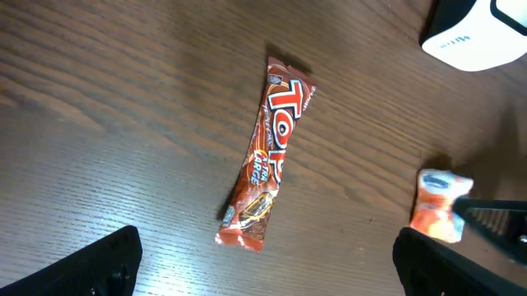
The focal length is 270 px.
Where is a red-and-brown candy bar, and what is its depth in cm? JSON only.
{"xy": [290, 90], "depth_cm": 22.4}
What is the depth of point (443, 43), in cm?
27.7
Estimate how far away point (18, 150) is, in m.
0.20
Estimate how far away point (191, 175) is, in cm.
24.4
